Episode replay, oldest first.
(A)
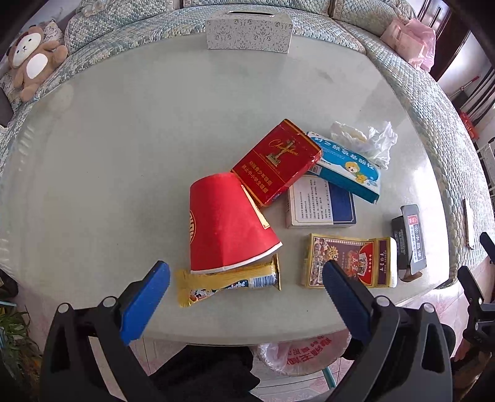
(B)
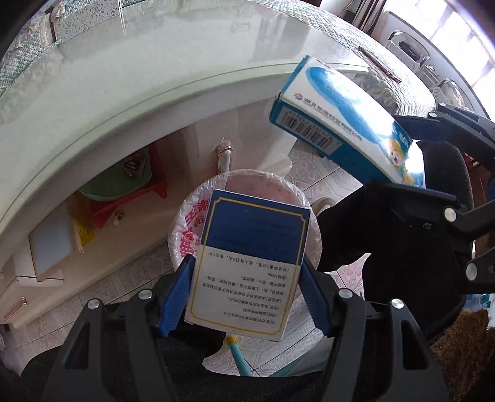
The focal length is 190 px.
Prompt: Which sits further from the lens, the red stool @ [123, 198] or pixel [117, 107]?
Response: red stool @ [123, 198]

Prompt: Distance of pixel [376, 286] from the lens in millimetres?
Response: 231

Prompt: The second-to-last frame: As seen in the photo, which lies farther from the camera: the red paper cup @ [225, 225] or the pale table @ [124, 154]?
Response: pale table

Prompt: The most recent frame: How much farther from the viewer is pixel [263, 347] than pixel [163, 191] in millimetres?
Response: 69

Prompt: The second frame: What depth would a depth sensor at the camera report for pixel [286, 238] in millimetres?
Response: 102

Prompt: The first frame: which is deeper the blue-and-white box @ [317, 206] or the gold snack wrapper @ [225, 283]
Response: blue-and-white box

